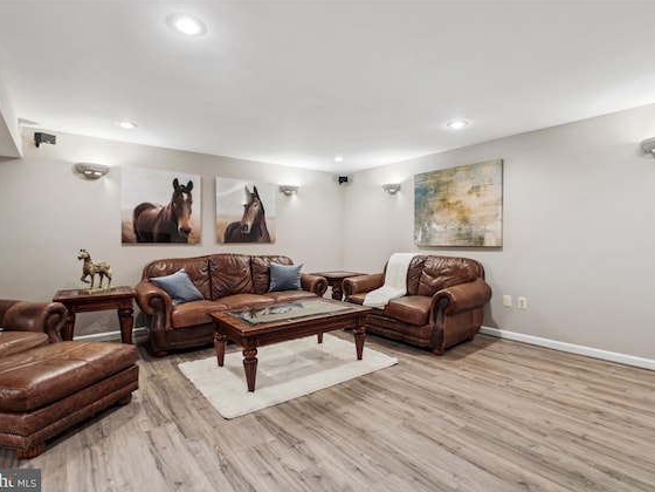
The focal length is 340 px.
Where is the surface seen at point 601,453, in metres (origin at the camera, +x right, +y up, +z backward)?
(1.50, -1.14, -1.81)

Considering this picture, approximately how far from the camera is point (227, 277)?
437cm

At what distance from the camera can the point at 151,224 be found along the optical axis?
163 inches

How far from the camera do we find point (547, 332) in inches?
139

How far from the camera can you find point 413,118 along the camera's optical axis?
328 cm

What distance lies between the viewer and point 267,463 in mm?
1772

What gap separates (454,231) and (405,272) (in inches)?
31.9

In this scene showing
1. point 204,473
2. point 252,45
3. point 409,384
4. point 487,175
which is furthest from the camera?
point 487,175

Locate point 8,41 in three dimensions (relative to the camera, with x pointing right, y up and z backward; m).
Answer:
(-1.88, 1.20, -2.02)

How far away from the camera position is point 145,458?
5.94ft

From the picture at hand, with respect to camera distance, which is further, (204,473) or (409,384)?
(409,384)

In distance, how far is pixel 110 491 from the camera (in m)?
1.57

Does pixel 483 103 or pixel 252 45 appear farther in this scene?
pixel 483 103

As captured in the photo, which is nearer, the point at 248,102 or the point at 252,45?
the point at 252,45

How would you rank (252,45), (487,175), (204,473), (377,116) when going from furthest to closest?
(487,175), (377,116), (252,45), (204,473)

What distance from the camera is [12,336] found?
241cm

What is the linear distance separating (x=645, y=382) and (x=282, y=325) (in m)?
2.97

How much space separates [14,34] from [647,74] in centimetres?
412

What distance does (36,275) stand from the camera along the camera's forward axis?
3.55 meters

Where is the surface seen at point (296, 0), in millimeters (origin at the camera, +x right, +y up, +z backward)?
(-152, 1208, -1663)

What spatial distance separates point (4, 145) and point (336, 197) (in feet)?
13.6

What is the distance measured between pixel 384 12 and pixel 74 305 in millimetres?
3423

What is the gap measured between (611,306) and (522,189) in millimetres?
1427
